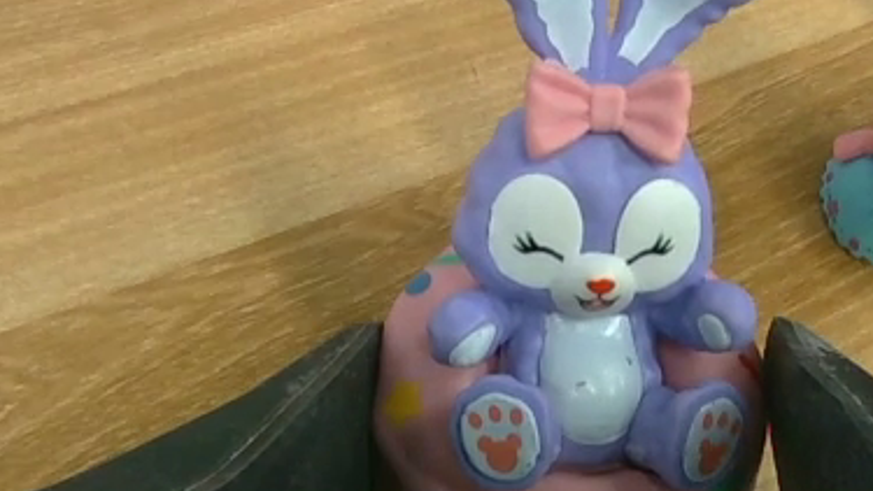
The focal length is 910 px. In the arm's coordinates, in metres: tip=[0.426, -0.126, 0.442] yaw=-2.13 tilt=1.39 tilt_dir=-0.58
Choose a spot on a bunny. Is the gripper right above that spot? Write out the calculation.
Bunny: at (583, 233)
Spot straight below the gripper: (571, 346)
Gap right in the image ≈ -0.002 m
Gap up in the image ≈ 0.001 m
Image right, in the arm's axes = (cos(yaw), sin(yaw)) = (cos(-2.13), sin(-2.13)) = (-0.531, -0.848)
Image up, in the arm's axes = (-sin(yaw), cos(yaw)) = (0.848, -0.531)
Move = gap right · image right + gap up · image up = -0.002 · (-0.531, -0.848) + 0.001 · (0.848, -0.531) = (0.002, 0.001) m
Goal = tip + move = (0.426, -0.126) + (0.002, 0.001) = (0.428, -0.125) m
Distance to move = √(0.002² + 0.001²) = 0.002 m
Lined up (within 0.02 m)? 0.002 < 0.02, so yes
